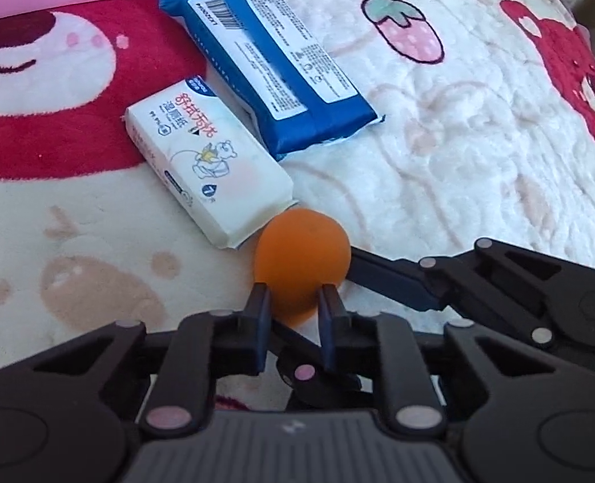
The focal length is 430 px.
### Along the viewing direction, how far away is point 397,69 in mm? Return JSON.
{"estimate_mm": 269}

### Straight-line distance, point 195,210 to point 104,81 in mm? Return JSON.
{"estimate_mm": 87}

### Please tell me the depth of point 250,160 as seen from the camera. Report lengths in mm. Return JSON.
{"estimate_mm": 185}

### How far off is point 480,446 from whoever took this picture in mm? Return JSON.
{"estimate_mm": 54}

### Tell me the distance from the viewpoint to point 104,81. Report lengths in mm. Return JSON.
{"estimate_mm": 189}

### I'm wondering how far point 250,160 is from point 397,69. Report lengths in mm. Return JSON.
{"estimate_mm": 146}

